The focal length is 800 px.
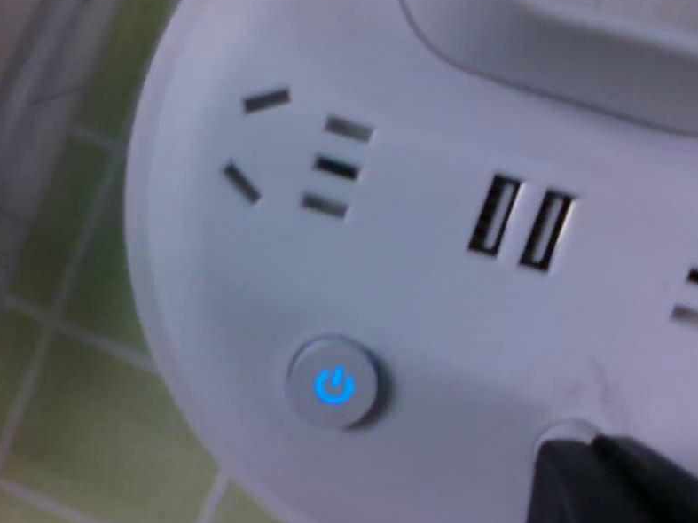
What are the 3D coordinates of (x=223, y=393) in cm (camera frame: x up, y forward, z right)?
(-2.3, 13.8, -2.2)

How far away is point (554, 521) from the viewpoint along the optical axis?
0.306ft

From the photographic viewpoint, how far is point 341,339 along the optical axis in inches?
5.26

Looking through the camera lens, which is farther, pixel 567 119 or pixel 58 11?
pixel 58 11

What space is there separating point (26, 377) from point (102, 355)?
0.69 inches

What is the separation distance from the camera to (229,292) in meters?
0.134

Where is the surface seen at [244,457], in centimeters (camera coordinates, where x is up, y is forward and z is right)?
(-3.5, 14.1, -1.9)

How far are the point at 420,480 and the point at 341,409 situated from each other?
0.77 inches

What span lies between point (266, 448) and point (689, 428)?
71 mm

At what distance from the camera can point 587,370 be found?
135mm

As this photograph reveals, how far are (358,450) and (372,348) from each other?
0.060 ft

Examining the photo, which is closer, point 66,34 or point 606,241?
point 606,241

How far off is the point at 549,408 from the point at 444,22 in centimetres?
6.4

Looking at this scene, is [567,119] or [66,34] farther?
[66,34]

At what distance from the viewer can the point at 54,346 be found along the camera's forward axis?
0.548 feet

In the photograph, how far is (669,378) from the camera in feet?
0.444

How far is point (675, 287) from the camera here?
13.3 cm

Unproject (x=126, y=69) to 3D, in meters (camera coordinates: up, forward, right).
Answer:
(0.038, 0.160, -0.044)

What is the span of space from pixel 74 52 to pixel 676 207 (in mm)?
113

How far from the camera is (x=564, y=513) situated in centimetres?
9.2

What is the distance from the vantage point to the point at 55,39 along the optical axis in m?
0.154
